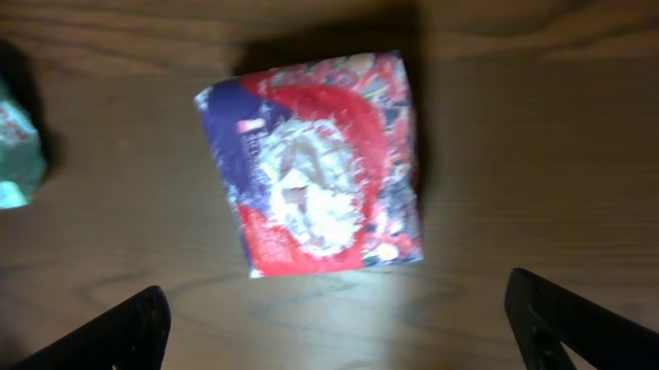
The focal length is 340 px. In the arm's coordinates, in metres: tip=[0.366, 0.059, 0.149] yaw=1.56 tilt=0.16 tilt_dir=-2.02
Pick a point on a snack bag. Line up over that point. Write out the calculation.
Snack bag: pixel (310, 122)
Going straight down, the gripper lands at: (353, 187)
Offset right in the image ≈ -0.023 m
Offset up in the image ≈ 0.034 m
Image right, in the arm's axes = (cos(yaw), sin(yaw)) = (cos(1.56), sin(1.56)) = (0.011, 1.000)
Image up, in the arm's axes = (-sin(yaw), cos(yaw)) = (-1.000, 0.011)
Move = offset right × image right + offset up × image up = -0.023 × (0.011, 1.000) + 0.034 × (-1.000, 0.011) = (-0.034, -0.023) m
New position = tip + move = (0.366, 0.059) + (-0.034, -0.023) = (0.332, 0.036) m
Length of the move = √((-0.034)² + (-0.023)²) = 0.041 m
Lined up already (within 0.02 m)? 0.041 ≥ 0.02, so no
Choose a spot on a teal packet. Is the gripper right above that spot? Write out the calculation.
Teal packet: pixel (22, 158)
Going straight down, the gripper lands at: (353, 187)
Offset right in the image ≈ -0.264 m
Offset up in the image ≈ -0.009 m (measured in the arm's xy plane; from this camera angle, the point appears above the landing spot)
Image right, in the arm's axes = (cos(yaw), sin(yaw)) = (cos(1.56), sin(1.56)) = (0.011, 1.000)
Image up, in the arm's axes = (-sin(yaw), cos(yaw)) = (-1.000, 0.011)
Move = offset right × image right + offset up × image up = -0.264 × (0.011, 1.000) + (-0.009) × (-1.000, 0.011) = (0.006, -0.264) m
New position = tip + move = (0.366, 0.059) + (0.006, -0.264) = (0.372, -0.205) m
Length of the move = √(0.006² + (-0.264)²) = 0.264 m
Lined up (within 0.02 m)? 0.264 ≥ 0.02, so no
